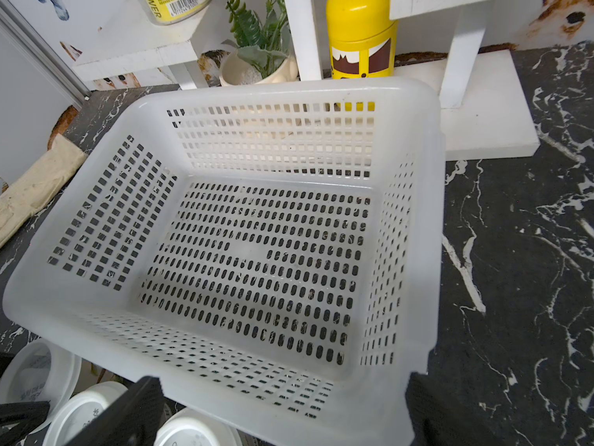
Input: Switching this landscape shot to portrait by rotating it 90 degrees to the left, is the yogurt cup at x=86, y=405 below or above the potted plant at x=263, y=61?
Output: below
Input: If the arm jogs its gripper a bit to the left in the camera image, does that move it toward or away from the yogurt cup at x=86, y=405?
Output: toward
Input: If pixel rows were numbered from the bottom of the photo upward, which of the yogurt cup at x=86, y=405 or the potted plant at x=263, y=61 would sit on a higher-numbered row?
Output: the potted plant
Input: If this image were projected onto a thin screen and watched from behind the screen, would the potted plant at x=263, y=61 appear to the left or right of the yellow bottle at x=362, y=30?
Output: right
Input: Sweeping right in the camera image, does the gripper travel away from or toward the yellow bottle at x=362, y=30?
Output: toward
